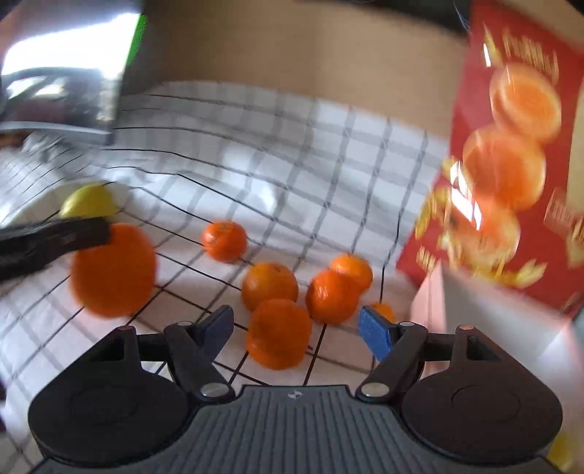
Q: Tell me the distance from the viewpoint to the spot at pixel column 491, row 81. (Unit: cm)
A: ~16.7 centimetres
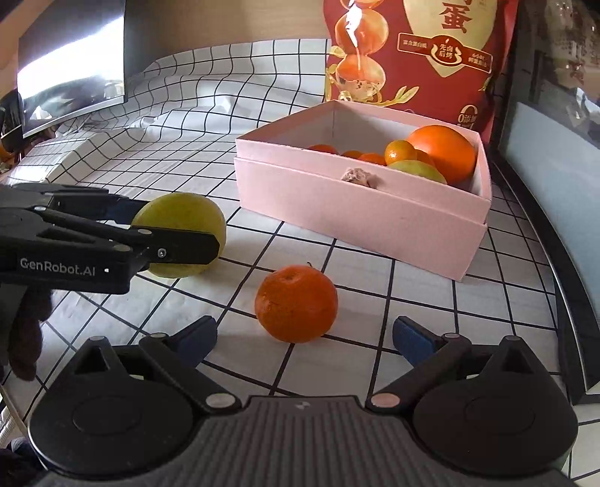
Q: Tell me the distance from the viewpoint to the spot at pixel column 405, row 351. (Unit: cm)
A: ~11.6 centimetres
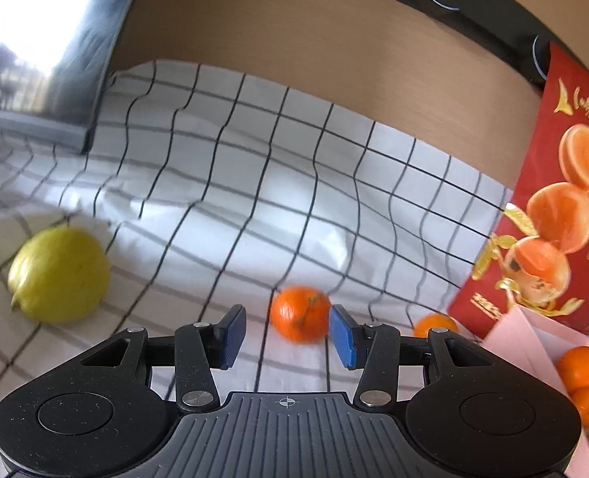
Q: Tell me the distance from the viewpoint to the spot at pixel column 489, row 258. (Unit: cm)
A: ~27.3 centimetres
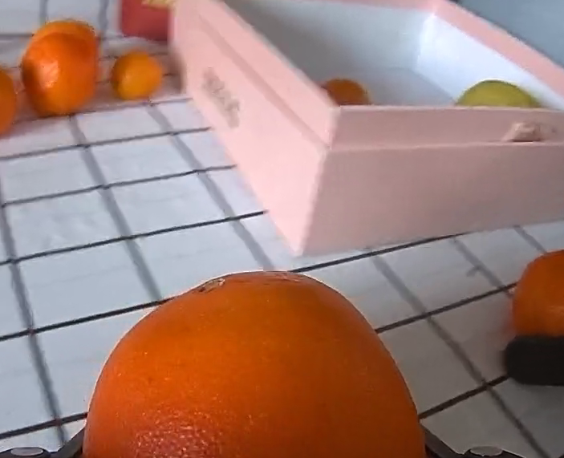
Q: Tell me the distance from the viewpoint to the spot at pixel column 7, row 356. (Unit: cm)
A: ~17.6 centimetres
